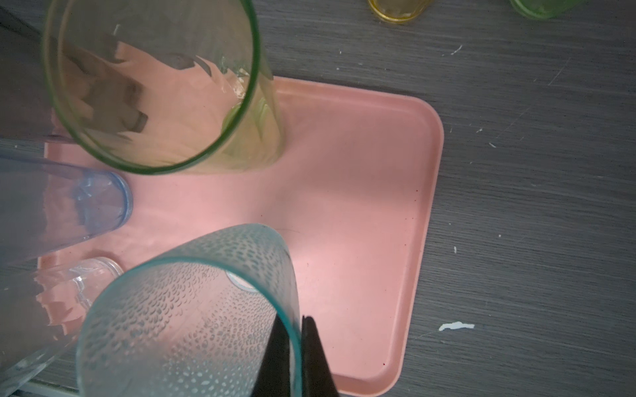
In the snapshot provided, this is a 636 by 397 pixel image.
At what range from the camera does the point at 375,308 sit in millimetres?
221

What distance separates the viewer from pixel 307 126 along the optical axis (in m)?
0.21

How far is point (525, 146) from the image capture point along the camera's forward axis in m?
0.21

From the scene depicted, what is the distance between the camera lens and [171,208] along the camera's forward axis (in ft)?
0.75

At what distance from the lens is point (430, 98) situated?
0.21 meters

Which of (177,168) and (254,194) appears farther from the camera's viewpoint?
(254,194)

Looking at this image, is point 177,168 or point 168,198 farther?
point 168,198

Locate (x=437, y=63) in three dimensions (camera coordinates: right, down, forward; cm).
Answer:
(12.4, -11.9, 20.7)

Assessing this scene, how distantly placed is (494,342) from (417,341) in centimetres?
7.4

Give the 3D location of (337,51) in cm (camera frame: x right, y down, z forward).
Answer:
(3.1, -13.3, 21.2)

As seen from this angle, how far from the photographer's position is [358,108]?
0.692 ft

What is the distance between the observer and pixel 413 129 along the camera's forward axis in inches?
8.20

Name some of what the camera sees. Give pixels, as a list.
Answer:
- teal tumbler (192, 309)

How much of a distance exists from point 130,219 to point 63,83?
182mm

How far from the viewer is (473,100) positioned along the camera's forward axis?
0.21 m

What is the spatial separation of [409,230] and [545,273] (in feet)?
0.44

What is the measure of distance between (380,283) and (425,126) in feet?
0.48
